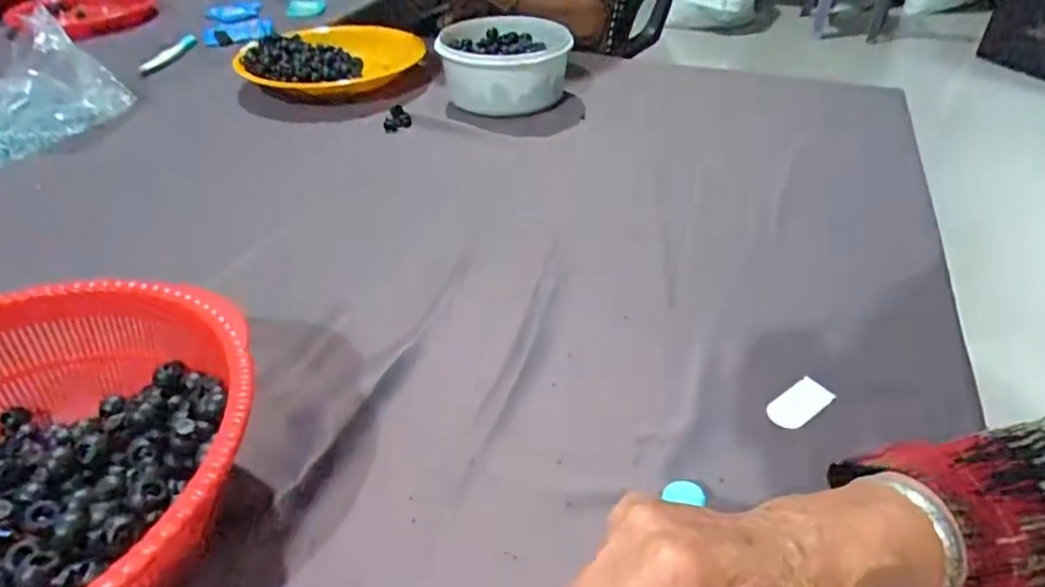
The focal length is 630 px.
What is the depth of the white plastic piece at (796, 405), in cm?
40.6
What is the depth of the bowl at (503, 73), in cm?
77.9
